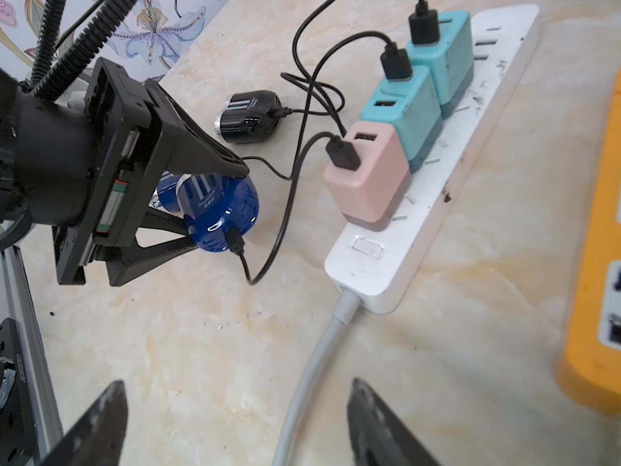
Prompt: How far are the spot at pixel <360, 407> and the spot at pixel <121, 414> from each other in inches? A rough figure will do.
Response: 3

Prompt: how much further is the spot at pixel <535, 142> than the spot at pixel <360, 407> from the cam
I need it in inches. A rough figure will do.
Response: 5

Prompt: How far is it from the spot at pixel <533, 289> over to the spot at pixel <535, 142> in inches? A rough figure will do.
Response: 4

